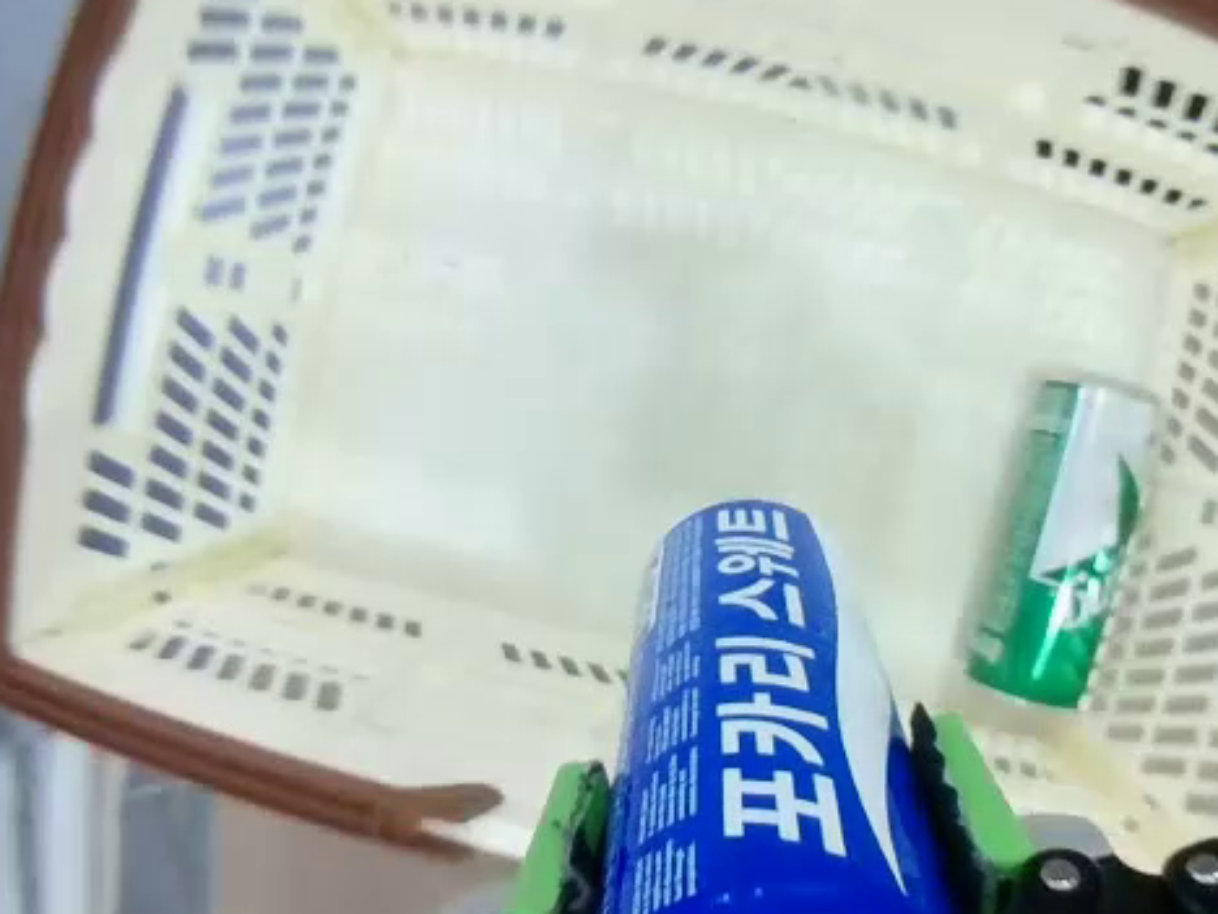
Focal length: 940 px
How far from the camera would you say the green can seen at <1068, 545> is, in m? 0.352 meters
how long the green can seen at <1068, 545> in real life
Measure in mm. 131 millimeters
